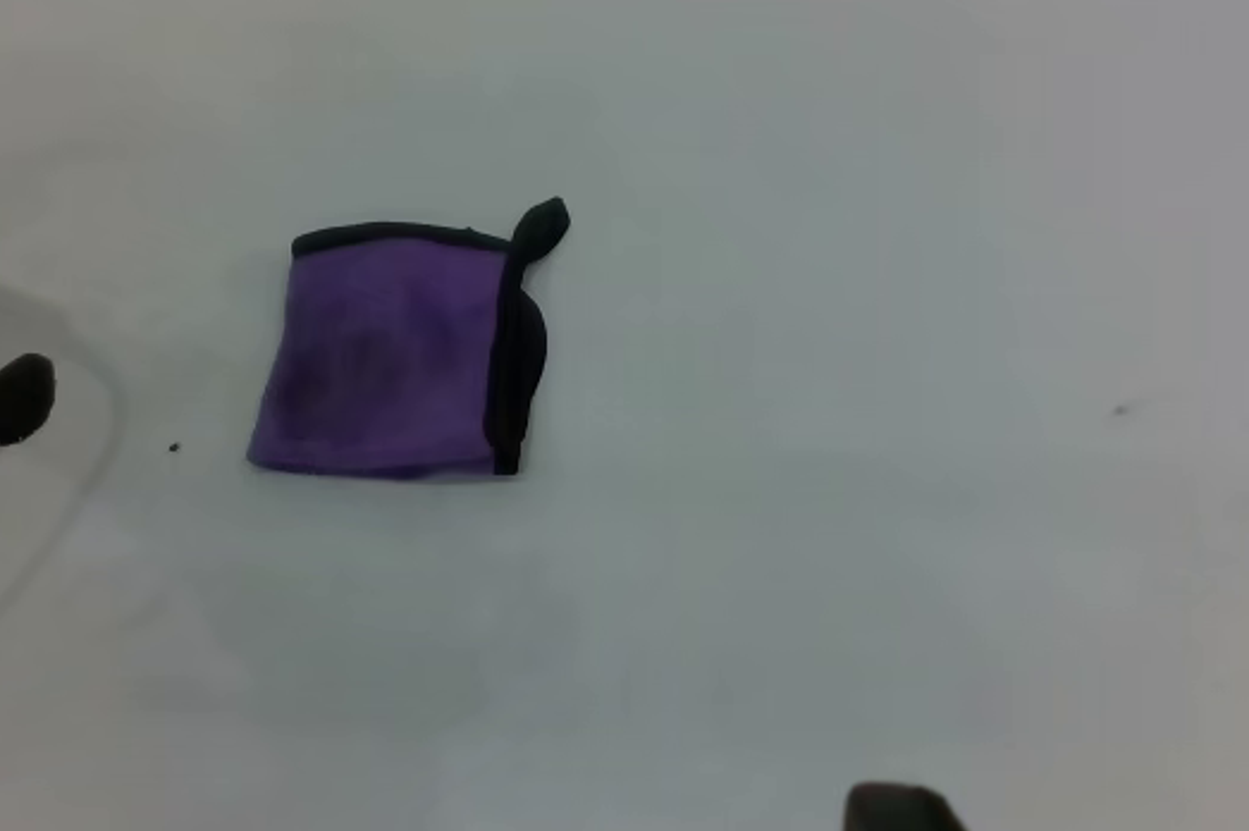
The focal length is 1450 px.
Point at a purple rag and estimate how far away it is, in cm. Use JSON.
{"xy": [411, 356], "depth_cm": 60.4}
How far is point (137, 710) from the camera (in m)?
0.528
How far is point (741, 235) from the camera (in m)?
0.616
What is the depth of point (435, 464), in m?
0.578
